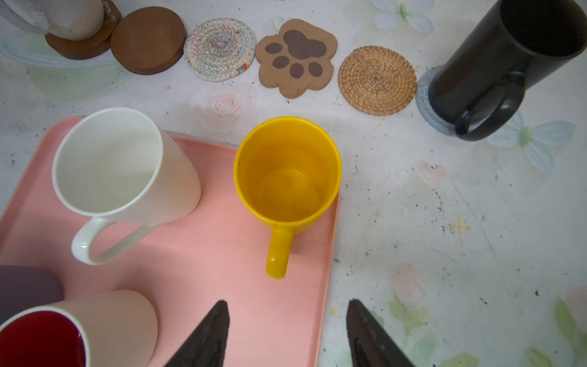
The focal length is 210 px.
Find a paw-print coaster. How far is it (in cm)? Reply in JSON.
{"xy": [297, 57], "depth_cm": 29.5}
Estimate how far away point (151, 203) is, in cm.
16.0
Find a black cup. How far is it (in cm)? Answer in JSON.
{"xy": [508, 63], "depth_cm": 18.8}
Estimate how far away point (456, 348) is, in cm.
21.2
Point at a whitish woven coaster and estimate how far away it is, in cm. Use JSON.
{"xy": [219, 49], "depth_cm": 30.0}
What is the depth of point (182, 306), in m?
0.222
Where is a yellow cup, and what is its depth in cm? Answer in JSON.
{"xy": [287, 171], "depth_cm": 24.5}
